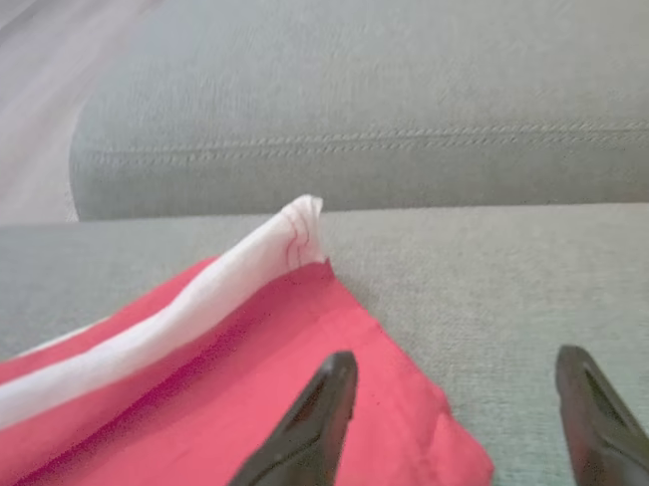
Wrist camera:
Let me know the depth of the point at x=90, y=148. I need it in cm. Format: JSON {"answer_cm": 45.7}
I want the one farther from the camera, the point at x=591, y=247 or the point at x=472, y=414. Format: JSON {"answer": "point at x=591, y=247"}
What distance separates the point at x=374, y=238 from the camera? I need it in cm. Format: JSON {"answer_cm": 25.1}
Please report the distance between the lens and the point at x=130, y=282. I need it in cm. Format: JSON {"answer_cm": 26.0}
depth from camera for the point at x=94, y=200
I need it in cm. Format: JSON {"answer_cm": 45.0}
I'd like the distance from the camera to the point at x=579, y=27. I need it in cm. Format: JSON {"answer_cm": 43.1}
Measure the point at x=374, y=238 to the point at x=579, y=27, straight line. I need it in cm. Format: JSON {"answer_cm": 33.1}
